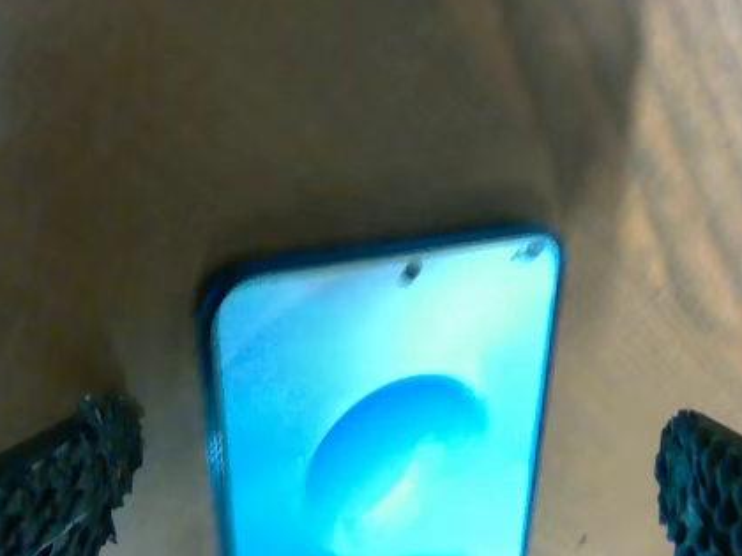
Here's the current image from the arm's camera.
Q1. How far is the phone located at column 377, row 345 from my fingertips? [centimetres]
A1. Approximately 2 centimetres.

